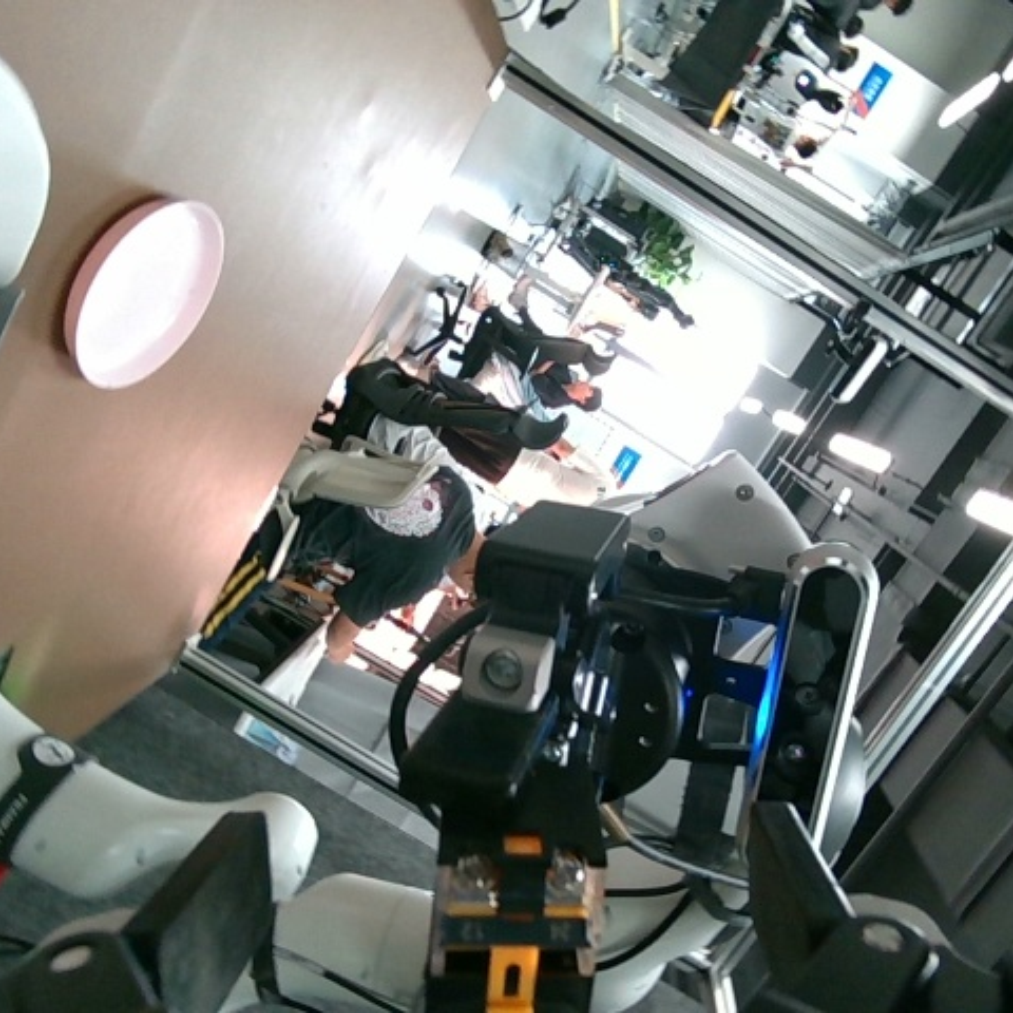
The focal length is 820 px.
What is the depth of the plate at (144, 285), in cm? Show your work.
Actual size ≈ 18.3 cm
Opposite edges: (95, 382), (186, 201)
Size in the image = √((186 - 95)² + (382 - 201)²) = 203 px
Depth = focal length × actual size / size in the image = 820 × 18.3 / 203 = 73.9 cm
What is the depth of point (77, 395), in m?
0.747
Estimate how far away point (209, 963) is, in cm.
12.4
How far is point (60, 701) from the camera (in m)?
1.116
